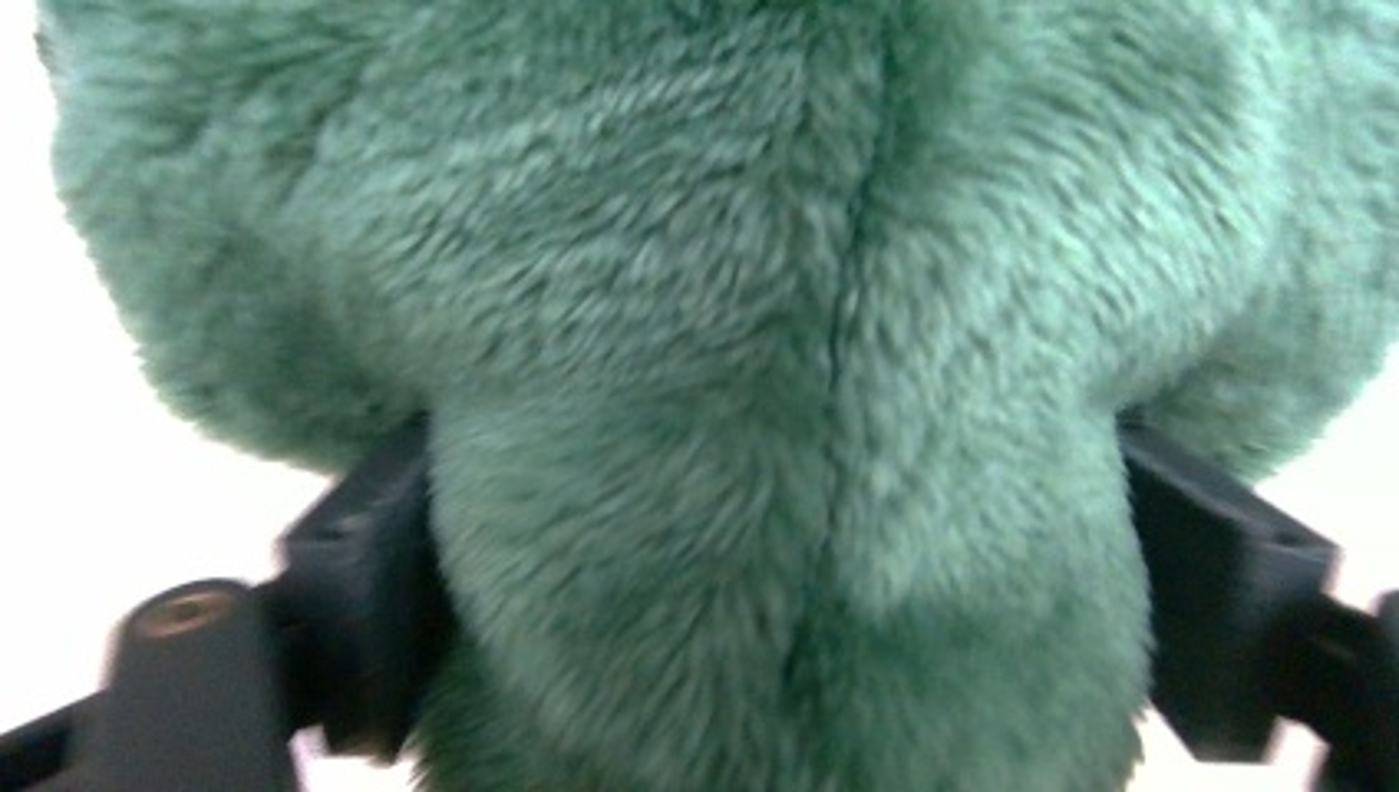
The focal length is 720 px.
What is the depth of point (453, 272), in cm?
7.0
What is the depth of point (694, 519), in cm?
6.9
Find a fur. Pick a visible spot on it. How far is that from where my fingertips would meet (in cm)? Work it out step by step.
Where the fingertips would meet: at (760, 444), depth ≈ 11.4 cm
Fur: at (744, 331), depth ≈ 6.9 cm
Forward = object depth - fingertip depth = 6.9 - 11.4 = -4.5 cm
Right of the fingertips ≈ -0.5 cm
Down from the fingertips ≈ -1.4 cm
Total distance = √(forward² + right² + down²) = √((-4.5)² + (-0.5)² + (-1.4)²) = 4.7 cm
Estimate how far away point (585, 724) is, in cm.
7.2
